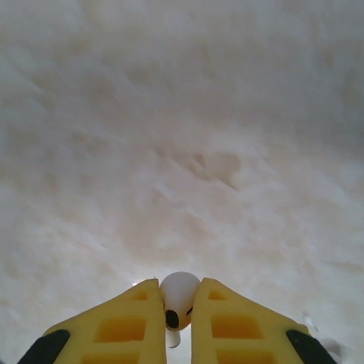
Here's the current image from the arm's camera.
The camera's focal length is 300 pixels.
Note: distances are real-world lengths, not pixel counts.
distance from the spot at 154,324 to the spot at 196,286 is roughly 2 centimetres
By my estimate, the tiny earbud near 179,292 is 8 centimetres from the camera.
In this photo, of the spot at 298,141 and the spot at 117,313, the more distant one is the spot at 298,141.
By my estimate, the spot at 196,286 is 9 centimetres from the camera.
